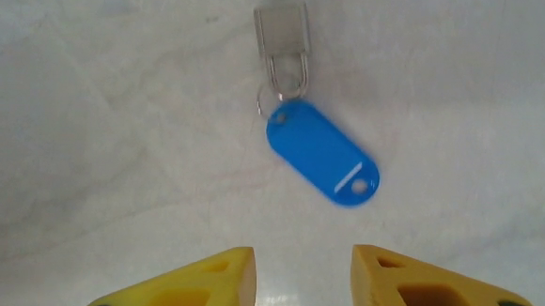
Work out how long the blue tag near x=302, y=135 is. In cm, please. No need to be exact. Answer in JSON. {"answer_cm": 5}
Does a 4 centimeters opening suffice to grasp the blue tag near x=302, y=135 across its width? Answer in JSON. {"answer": true}
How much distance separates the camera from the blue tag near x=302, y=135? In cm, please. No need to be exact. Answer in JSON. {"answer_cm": 14}
